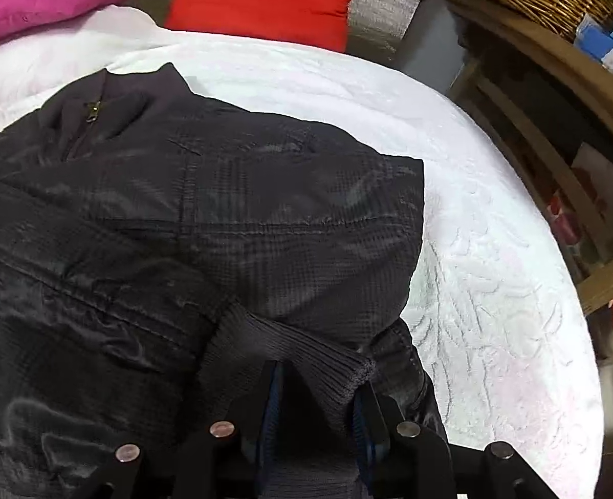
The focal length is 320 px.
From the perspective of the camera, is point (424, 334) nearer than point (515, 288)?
Yes

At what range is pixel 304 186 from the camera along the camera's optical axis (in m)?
0.19

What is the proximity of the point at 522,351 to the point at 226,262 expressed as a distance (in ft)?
0.78

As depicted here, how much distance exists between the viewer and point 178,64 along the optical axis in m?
0.35

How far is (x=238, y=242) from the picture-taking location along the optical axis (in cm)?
16.6

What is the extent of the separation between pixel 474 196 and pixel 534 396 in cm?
21.5

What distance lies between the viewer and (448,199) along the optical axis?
29.1 cm

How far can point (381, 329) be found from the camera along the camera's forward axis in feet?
0.47

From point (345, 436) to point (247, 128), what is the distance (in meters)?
0.23

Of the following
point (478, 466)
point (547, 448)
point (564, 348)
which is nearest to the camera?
point (478, 466)

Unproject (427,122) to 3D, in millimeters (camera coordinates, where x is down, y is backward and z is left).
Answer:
(-183, -398, -168)

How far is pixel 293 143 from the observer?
23.2 cm

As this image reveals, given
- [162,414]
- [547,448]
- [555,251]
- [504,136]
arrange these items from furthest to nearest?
[504,136]
[555,251]
[547,448]
[162,414]

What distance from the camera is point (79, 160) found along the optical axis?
0.18 meters

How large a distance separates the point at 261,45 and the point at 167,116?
1.023ft

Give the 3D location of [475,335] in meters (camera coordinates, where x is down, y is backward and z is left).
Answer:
(0.061, -0.206, -0.127)

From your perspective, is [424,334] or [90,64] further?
[90,64]

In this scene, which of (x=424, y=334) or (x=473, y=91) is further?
(x=473, y=91)

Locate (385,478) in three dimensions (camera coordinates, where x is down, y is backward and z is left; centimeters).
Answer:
(5.2, -5.7, -1.9)

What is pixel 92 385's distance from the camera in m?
0.10

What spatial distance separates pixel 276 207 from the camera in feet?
0.60

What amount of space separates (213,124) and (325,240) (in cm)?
15.0

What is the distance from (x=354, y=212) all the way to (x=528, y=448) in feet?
0.72
